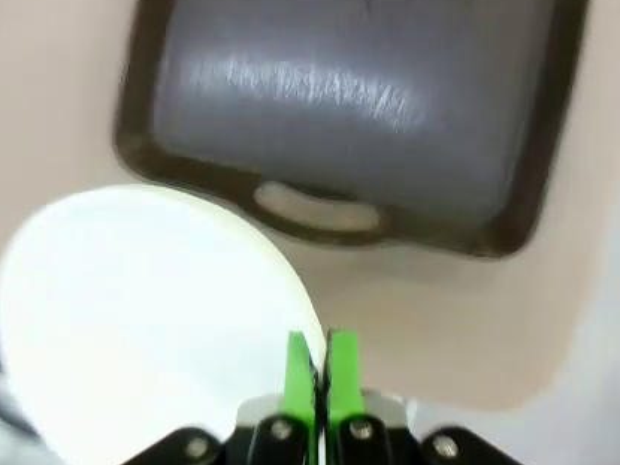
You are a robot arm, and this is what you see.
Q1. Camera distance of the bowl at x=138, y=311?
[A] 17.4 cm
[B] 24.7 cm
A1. [A]

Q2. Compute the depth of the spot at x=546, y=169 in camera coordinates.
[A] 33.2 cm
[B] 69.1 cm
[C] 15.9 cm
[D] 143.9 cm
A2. [A]

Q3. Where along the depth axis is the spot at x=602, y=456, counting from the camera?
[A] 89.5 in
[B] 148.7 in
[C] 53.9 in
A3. [C]

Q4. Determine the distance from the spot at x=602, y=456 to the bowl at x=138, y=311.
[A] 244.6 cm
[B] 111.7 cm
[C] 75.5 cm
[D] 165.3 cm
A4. [D]

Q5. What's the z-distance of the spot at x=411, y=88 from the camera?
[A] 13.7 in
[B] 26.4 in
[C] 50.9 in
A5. [A]

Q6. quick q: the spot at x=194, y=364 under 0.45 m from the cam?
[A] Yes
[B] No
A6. [A]

